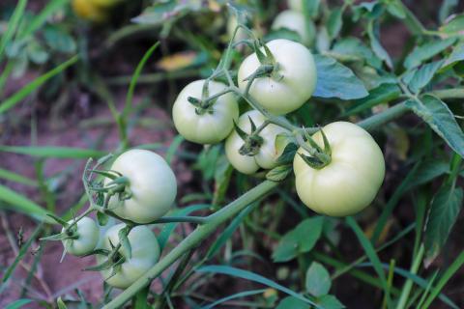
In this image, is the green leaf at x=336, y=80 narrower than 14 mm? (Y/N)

N

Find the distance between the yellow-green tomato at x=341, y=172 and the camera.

520 mm

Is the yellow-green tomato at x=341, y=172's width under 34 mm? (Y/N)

N

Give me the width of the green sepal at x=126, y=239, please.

6 mm

